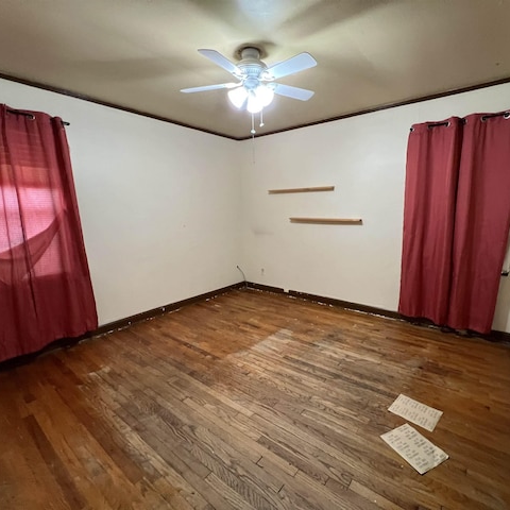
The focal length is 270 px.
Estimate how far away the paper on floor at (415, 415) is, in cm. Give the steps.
Opposite edges: (393, 401), (438, 422)
Actual span ~ 32.6 cm
Span in pixels = sqrt((438 - 393)**2 + (422 - 401)**2) = 50 px
Depth = focal length * actual span / span in pixels = 270 * 32.6 / 50 = 176.0 cm
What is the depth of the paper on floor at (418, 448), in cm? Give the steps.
Opposite edges: (393, 429), (436, 467)
Actual span ~ 32.3 cm
Span in pixels = sqrt((436 - 393)**2 + (467 - 429)**2) = 57 px
Depth = focal length * actual span / span in pixels = 270 * 32.3 / 57 = 153.0 cm
